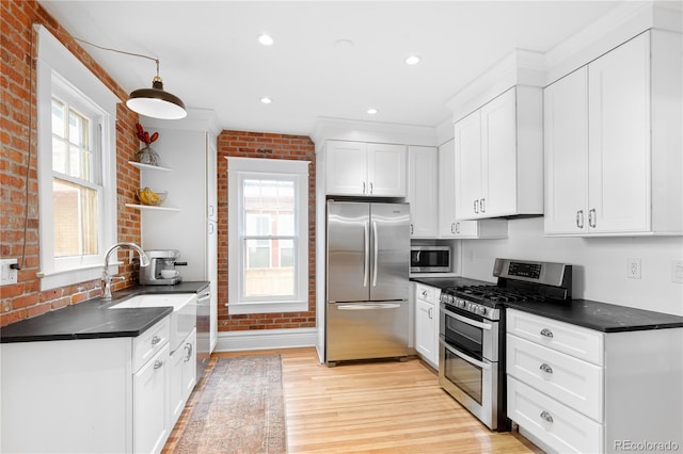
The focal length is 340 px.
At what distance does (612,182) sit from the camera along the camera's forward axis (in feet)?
6.62

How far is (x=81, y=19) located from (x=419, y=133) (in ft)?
10.3

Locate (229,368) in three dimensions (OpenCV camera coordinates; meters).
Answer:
(-1.15, 1.46, 3.54)

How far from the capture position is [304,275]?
14.1ft

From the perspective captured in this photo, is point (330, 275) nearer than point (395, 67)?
No

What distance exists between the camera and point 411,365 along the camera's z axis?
3.73m

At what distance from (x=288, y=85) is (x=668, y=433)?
3.37 m

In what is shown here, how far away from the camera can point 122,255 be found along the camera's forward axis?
295 centimetres

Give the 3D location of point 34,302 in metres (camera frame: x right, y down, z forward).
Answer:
(-1.66, 0.41, 1.85)

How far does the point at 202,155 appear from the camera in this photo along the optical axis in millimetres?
3553

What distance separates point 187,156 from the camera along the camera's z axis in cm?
352

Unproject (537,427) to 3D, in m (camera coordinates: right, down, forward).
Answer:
(1.23, 1.26, 2.15)

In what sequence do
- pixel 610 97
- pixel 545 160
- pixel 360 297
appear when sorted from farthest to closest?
pixel 360 297
pixel 545 160
pixel 610 97

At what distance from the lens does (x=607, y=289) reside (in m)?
2.31

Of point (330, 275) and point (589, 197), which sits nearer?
point (589, 197)

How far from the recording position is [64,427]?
1.56 m

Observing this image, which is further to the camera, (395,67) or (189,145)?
(189,145)

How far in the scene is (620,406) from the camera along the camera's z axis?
5.78 feet

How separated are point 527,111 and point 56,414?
3307 millimetres

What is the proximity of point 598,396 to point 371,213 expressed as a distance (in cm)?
241

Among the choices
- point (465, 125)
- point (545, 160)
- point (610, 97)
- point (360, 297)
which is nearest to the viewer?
point (610, 97)

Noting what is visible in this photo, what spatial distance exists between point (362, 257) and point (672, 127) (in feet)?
8.45

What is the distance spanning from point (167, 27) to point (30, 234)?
1427 mm
